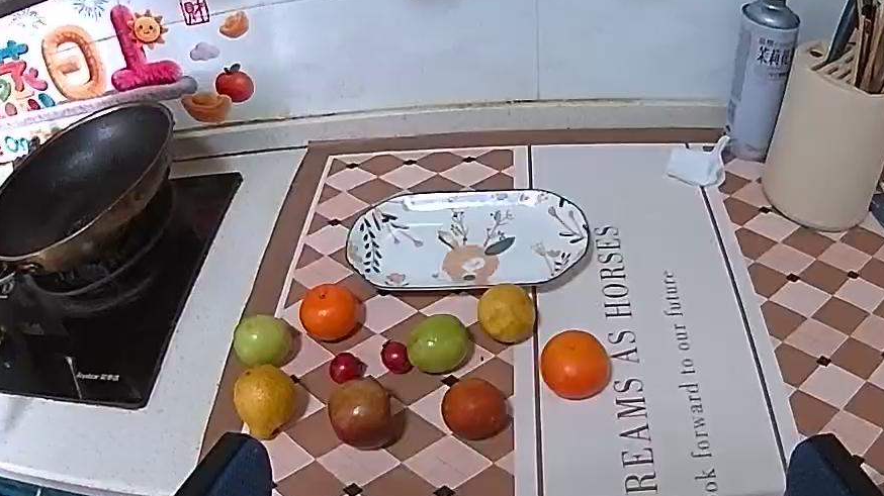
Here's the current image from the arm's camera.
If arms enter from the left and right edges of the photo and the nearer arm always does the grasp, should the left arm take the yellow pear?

yes

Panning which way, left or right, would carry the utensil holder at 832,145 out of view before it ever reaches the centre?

left

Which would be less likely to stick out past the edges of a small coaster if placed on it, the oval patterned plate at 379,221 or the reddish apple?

the reddish apple

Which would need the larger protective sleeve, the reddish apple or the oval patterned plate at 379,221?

the oval patterned plate

